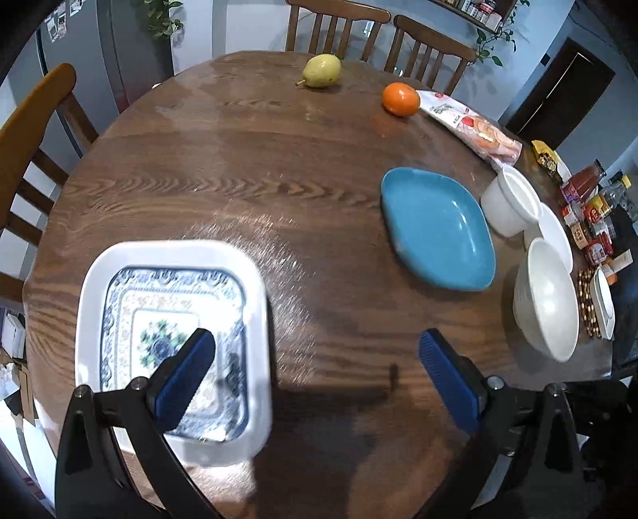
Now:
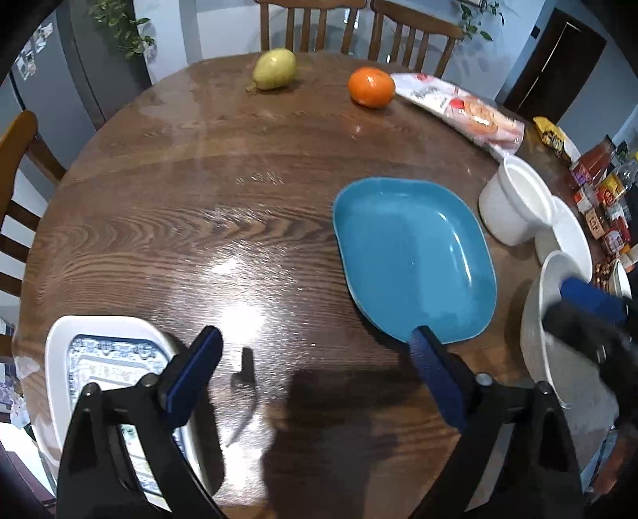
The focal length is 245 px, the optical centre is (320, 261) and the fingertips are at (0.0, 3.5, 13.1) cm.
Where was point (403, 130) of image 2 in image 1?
[423, 137]
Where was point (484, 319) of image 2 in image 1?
[486, 280]
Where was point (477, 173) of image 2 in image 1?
[479, 179]
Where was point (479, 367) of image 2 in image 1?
[480, 320]
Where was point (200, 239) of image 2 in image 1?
[251, 195]
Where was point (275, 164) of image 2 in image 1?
[318, 146]
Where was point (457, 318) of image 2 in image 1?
[465, 278]
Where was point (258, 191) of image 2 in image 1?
[303, 165]
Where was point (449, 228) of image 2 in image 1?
[460, 214]
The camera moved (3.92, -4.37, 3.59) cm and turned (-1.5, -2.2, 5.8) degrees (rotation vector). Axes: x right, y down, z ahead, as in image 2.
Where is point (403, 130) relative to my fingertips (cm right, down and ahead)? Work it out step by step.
Match in image 1: (423, 137)
Lens distortion: too large to triangulate
Depth by eye ≈ 25.6 cm
Right of the camera ≈ 10.1 cm
Down from the camera ≈ -16.0 cm
Offset = (right, down, depth) − fingertips = (10.1, -16.0, 25.6) − (0.0, 3.5, 13.1) = (10.1, -19.5, 12.5) cm
Would the fingertips close on that exact spot? no
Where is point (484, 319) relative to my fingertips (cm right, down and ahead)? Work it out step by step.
Match in image 1: (486, 280)
Lens distortion: too large to triangulate
Depth by eye ≈ 14.7 cm
Right of the camera ≈ 12.0 cm
Down from the camera ≈ 4.3 cm
Offset = (right, down, depth) − fingertips = (12.0, 4.3, 14.7) − (0.0, 3.5, 13.1) = (12.0, 0.8, 1.6) cm
Would the fingertips close on that exact spot? no
